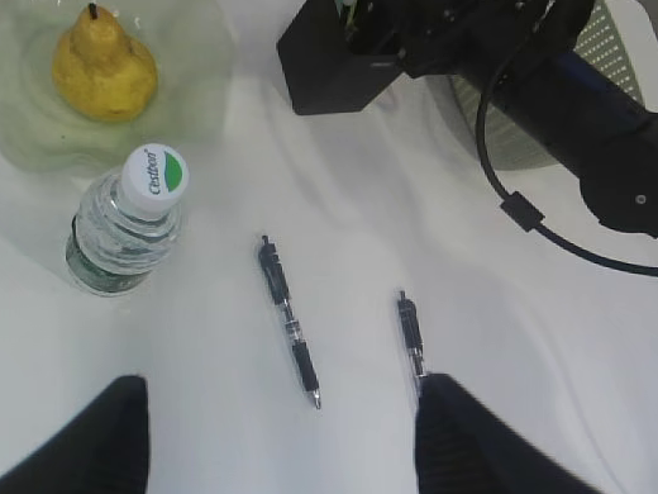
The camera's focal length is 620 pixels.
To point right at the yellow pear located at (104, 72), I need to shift 12.3 cm left and 3.5 cm up.
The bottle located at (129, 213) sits 22.5 cm from the gripper's fingertips.
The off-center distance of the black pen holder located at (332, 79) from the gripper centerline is 4.3 cm right.
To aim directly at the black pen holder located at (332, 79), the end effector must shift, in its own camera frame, up.
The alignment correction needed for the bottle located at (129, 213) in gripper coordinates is 7.9 cm left and 2.3 cm down.
